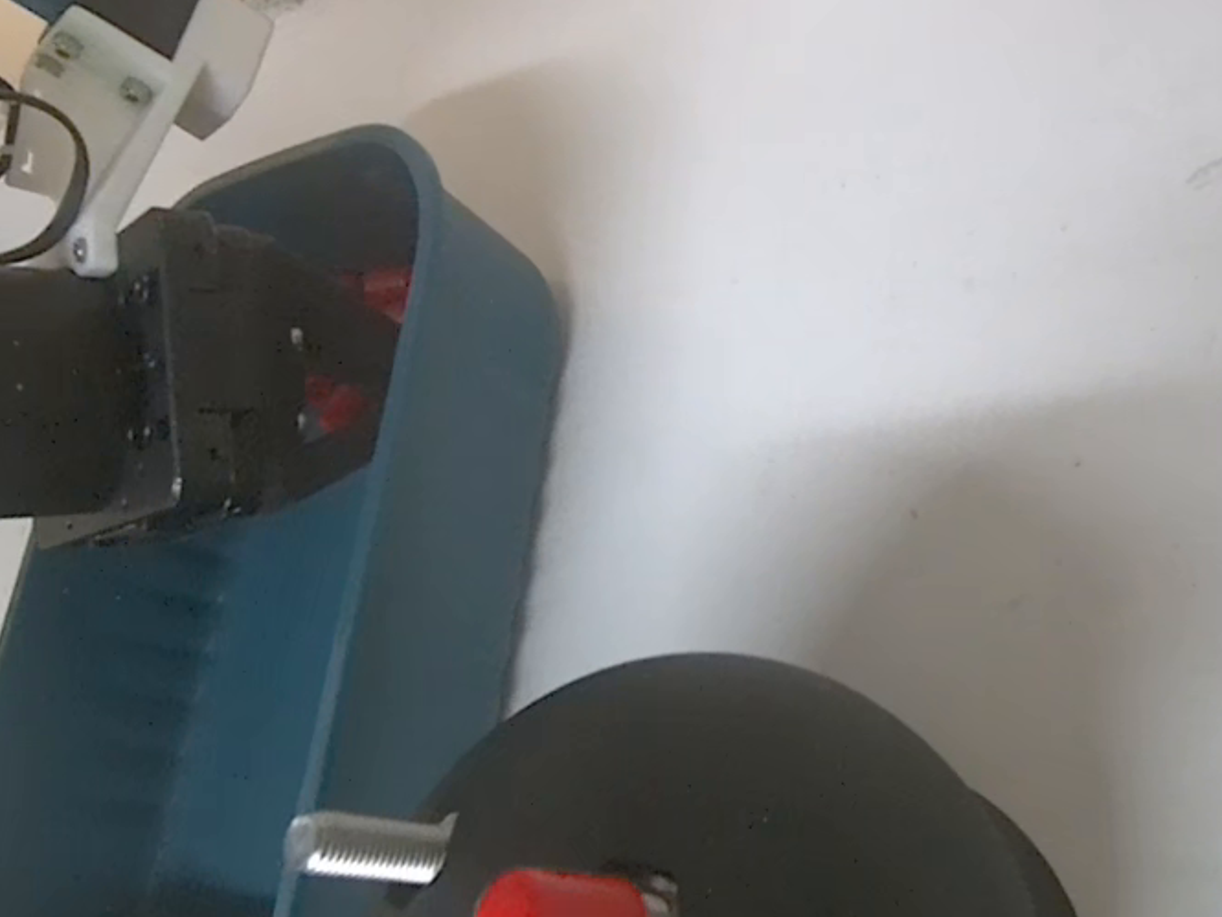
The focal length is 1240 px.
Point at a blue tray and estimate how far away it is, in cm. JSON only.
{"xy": [237, 675], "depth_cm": 41.9}
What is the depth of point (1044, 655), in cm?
26.4
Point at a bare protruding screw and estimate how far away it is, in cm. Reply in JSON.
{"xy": [384, 849], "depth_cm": 18.0}
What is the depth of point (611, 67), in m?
0.419
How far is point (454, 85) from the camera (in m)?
0.468
